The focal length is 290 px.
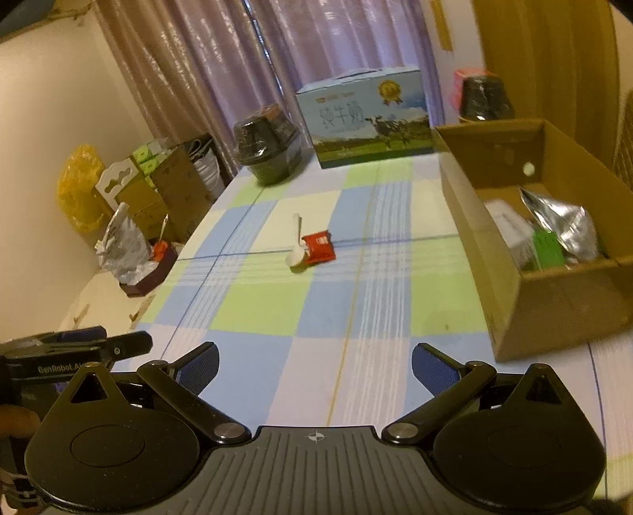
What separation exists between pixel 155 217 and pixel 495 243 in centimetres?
135.7

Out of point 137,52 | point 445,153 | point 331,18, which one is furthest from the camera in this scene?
point 137,52

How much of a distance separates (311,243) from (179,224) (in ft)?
3.396

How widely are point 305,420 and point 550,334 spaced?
26.6cm

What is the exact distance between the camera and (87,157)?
118.2cm

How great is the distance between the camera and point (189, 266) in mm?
582

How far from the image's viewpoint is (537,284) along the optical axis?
17.5cm

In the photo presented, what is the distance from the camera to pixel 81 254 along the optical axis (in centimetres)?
135.2

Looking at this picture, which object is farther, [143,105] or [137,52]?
[143,105]

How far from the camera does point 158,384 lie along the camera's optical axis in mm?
72

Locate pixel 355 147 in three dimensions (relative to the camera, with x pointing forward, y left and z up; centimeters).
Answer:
(63.0, -9.2, 28.8)

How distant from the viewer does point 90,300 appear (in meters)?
1.245

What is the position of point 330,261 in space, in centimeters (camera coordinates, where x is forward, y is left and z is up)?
(45.7, -2.4, 1.9)

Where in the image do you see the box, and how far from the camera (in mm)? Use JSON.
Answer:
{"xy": [554, 301], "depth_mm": 184}

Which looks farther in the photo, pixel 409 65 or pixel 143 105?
pixel 143 105

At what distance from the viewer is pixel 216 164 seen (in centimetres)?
162.7

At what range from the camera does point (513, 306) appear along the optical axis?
197 mm
